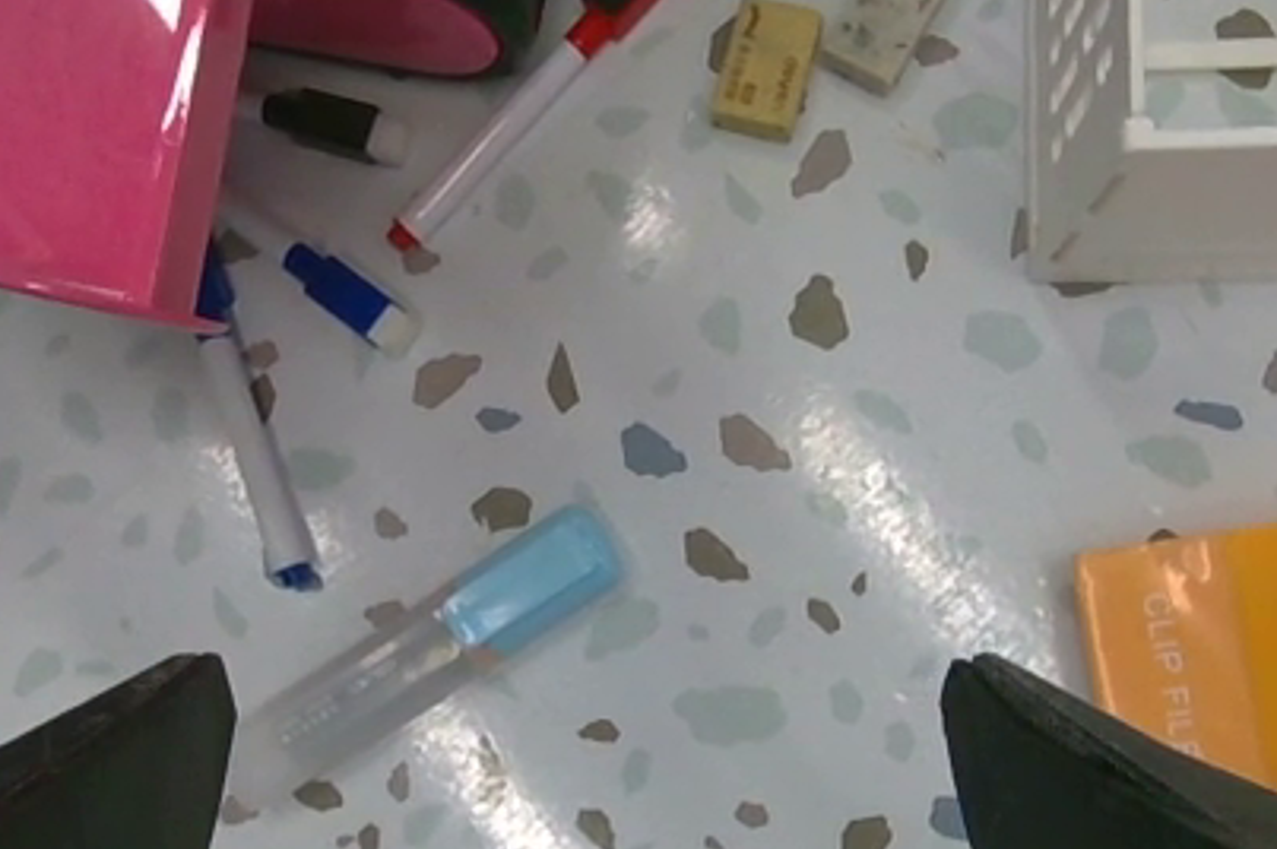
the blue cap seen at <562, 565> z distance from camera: 312 millimeters
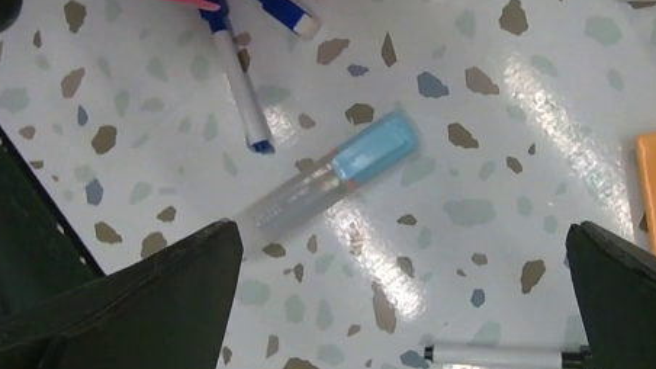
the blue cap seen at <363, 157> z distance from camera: 298 millimeters
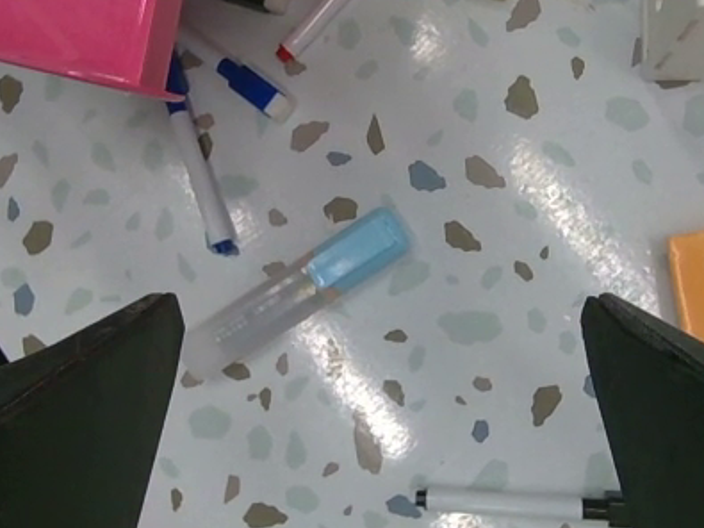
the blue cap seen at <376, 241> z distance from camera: 309 millimeters
